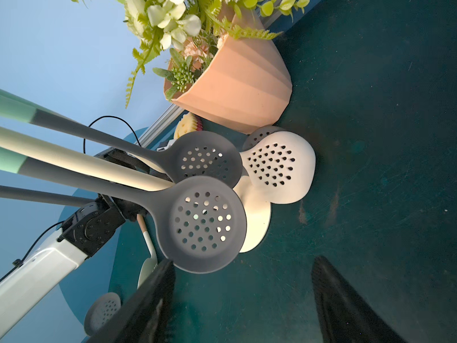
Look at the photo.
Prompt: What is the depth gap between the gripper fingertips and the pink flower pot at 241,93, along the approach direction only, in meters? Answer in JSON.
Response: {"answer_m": 0.246}

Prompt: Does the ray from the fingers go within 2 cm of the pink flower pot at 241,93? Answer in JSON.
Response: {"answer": false}

